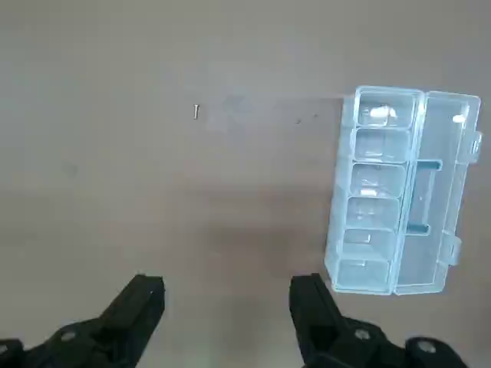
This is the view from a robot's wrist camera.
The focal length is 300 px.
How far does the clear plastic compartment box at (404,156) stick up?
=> Its top is 9.7 centimeters up.
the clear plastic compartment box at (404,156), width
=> 23.4 centimeters or so.
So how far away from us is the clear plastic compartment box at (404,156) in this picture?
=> 50.1 centimeters or so.
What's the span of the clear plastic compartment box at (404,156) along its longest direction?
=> Somewhere around 36.4 centimeters.
